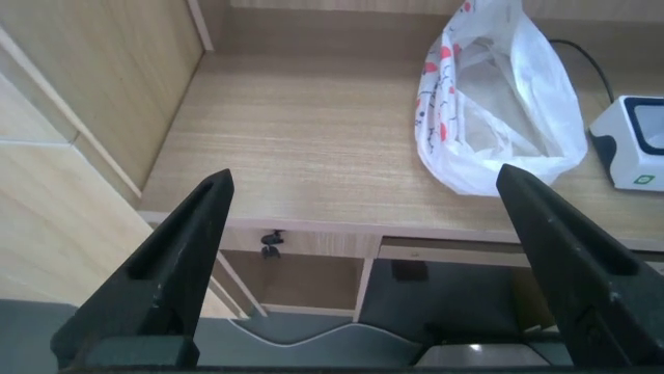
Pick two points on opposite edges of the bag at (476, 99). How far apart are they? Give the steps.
True size: about 21.3 cm
Endpoints: (415, 114), (568, 77)
Size in the image = sqrt((568 - 415)^2 + (114 - 77)^2) = 157 px
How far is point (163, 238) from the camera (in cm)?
9.4
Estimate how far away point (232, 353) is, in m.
1.00
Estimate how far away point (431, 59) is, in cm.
52.1
